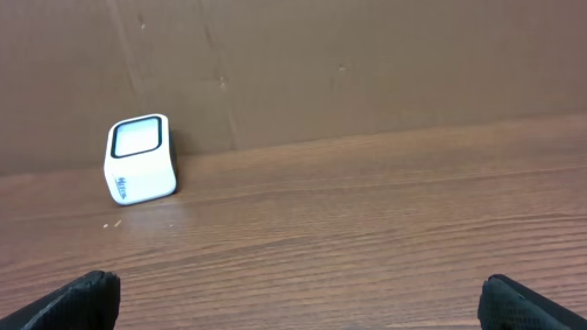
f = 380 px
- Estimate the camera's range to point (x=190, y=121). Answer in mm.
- 645 mm
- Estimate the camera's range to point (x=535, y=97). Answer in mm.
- 579 mm
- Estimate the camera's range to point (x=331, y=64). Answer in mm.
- 580 mm
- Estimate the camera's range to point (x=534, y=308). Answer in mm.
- 74 mm
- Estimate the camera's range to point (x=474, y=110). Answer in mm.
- 596 mm
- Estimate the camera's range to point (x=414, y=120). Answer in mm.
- 612 mm
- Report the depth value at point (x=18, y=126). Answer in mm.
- 679 mm
